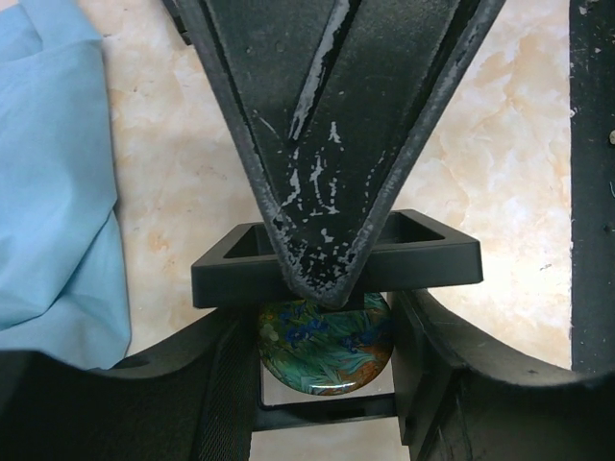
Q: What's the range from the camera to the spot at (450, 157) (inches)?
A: Roughly 8.6 in.
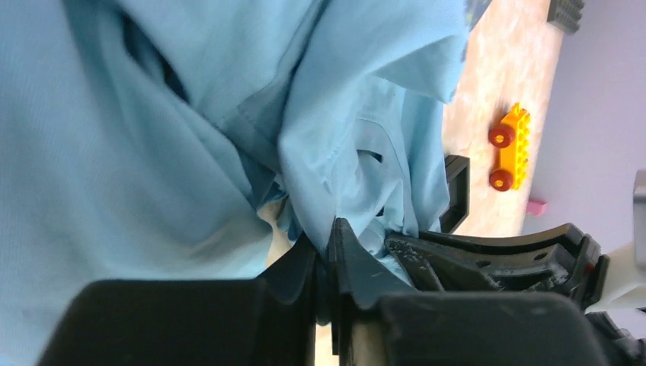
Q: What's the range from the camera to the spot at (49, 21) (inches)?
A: Roughly 2.7 in.
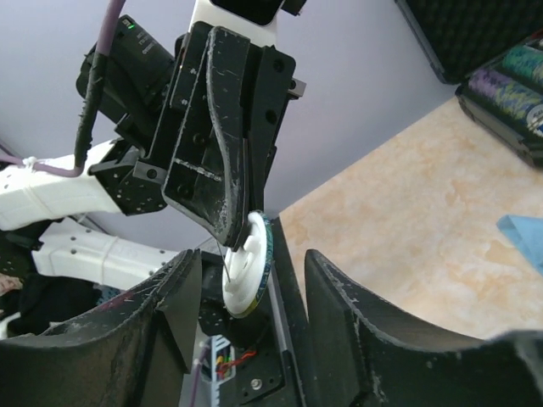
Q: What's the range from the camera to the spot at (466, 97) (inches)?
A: Roughly 21.7 in.
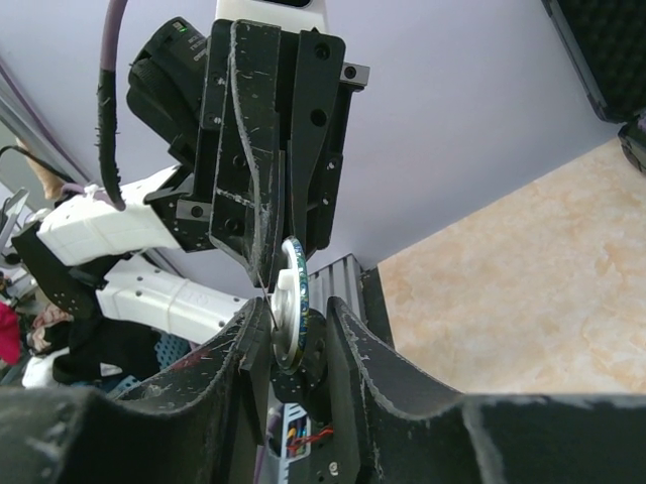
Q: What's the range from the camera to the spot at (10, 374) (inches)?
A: Roughly 101.4 in.
